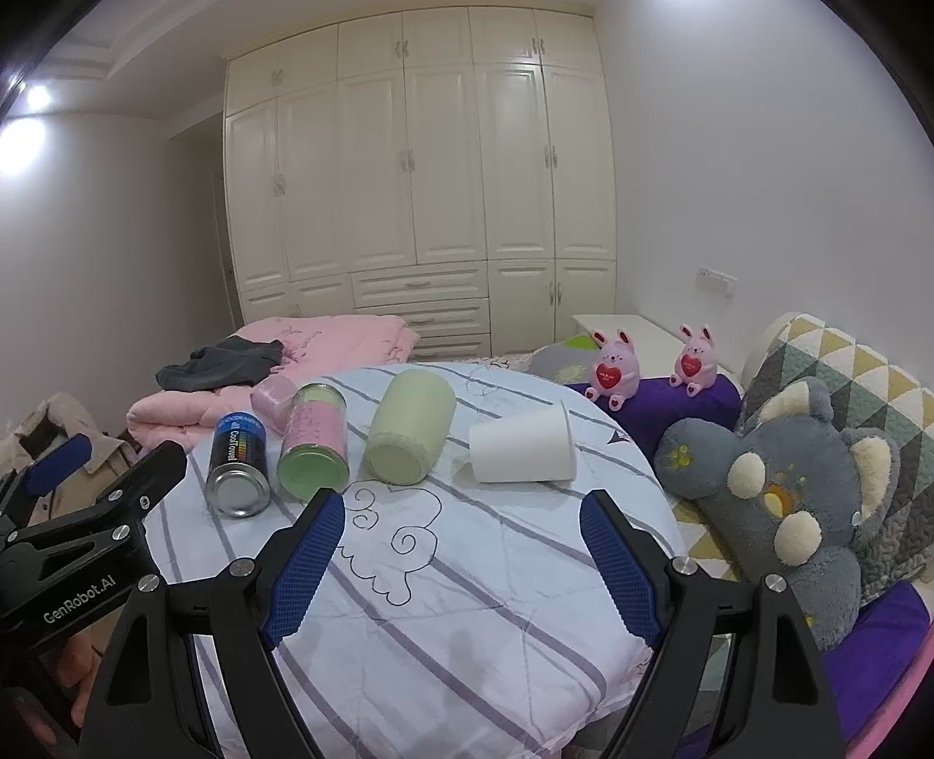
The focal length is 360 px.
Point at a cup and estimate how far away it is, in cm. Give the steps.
Position in the image: (530, 446)
Edge pixels: (471, 461), (572, 439)
Size in pixels = sqrt((572 - 471)^2 + (461 - 439)^2) = 103 px
Physical size: about 8.5 cm
Distance from the camera = focal length * physical size / size in pixels = 360 * 8.5 / 103 = 29.7 cm
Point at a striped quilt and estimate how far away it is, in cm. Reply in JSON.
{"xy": [462, 626], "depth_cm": 19.3}
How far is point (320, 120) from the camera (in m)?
1.483
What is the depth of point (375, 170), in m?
1.664
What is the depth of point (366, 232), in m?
1.828
